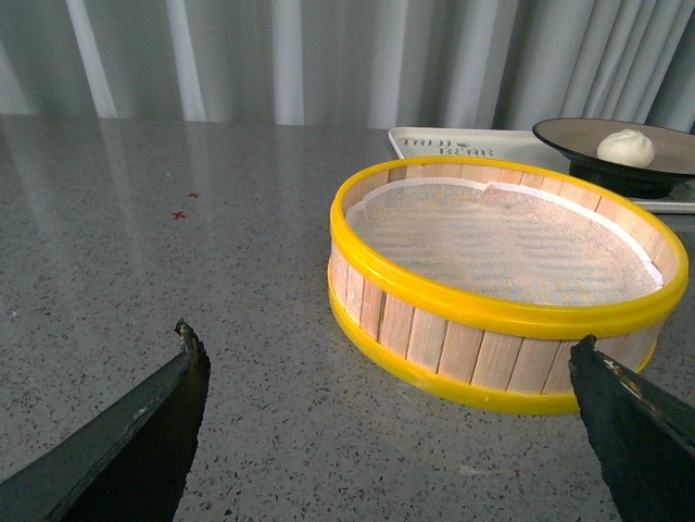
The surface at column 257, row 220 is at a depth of 40.5 cm.
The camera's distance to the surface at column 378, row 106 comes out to 70.9 cm.
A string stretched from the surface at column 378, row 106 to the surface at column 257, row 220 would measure 39.9 cm.
